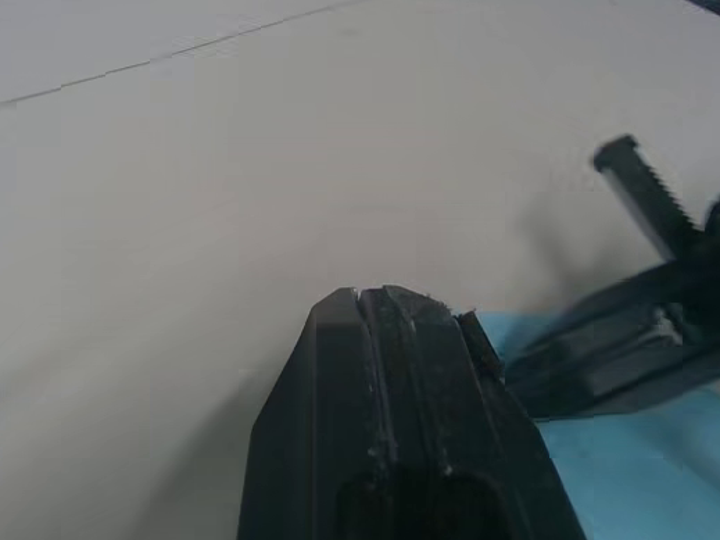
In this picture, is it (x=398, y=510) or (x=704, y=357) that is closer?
(x=398, y=510)

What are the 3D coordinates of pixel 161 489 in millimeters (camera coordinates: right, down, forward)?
(-44, 48, 118)

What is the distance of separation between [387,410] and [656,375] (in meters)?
0.10

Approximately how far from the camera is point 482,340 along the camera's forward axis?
3.00 inches

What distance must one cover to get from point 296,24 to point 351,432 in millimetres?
259

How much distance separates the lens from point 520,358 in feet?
0.48

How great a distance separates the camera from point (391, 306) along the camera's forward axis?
0.250 ft

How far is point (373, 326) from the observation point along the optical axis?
0.07 metres

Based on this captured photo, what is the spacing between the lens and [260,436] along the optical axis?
0.07 meters

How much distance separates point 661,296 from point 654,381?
2.2 cm

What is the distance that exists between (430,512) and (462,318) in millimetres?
29

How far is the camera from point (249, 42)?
248 mm

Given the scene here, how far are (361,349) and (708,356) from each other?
0.11 meters

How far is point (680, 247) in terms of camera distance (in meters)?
0.15

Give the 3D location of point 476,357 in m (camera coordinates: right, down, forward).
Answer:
(0.015, 0.011, 0.072)

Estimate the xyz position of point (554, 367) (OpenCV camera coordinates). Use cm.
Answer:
(4.9, 2.4, 14.0)

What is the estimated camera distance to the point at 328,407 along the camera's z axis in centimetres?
6.1

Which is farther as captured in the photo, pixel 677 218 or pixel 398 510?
pixel 677 218

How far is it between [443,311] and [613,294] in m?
0.09

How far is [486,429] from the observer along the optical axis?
6.2cm
